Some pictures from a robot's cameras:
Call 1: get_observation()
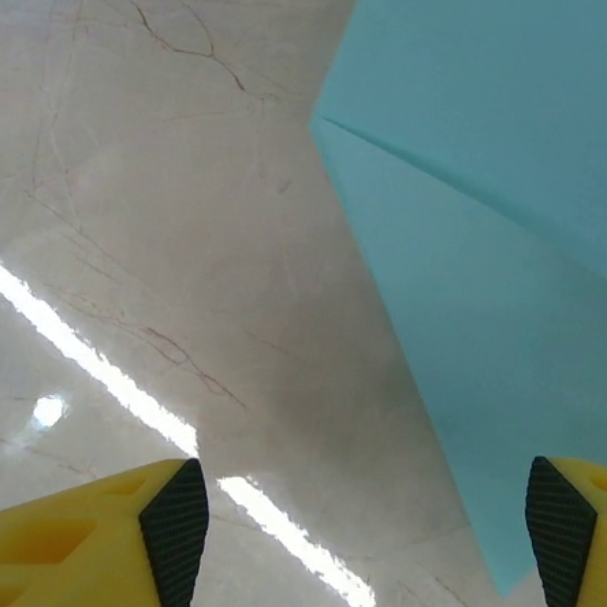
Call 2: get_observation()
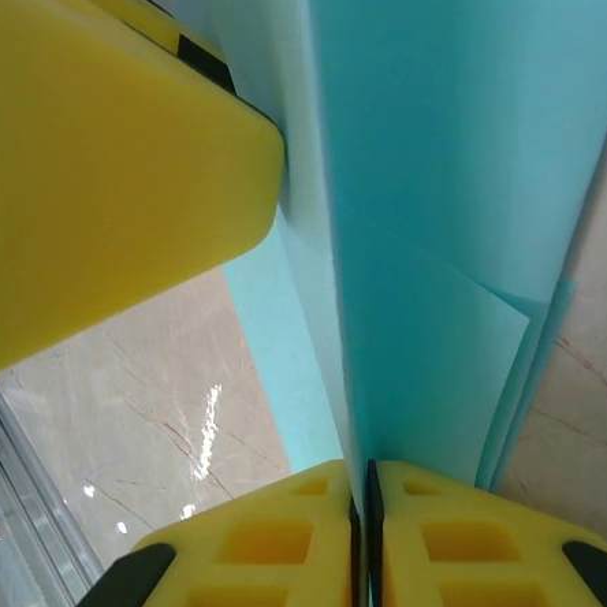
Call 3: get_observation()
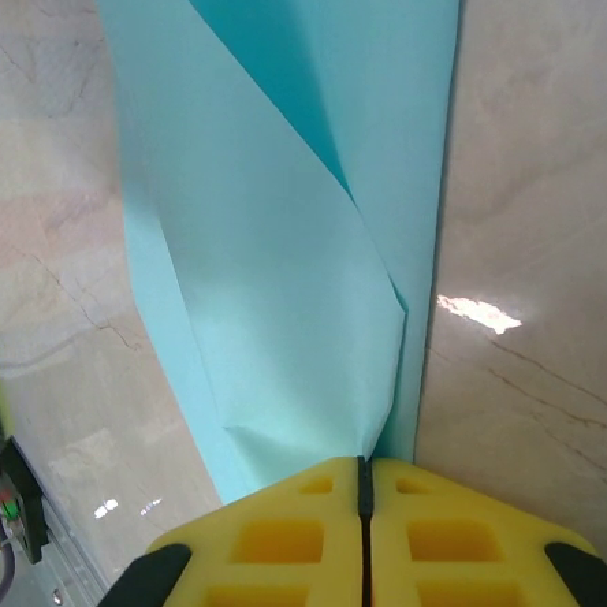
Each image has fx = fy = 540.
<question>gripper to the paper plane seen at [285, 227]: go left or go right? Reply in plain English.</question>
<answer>Left, judging by the image.</answer>
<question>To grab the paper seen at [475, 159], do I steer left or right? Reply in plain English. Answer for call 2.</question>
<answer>Right, no doubt.</answer>
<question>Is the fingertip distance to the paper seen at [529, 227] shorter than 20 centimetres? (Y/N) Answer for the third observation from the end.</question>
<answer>Y</answer>
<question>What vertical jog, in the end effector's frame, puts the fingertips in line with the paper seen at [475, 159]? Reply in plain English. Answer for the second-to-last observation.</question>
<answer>It's 5.6 centimetres up.</answer>
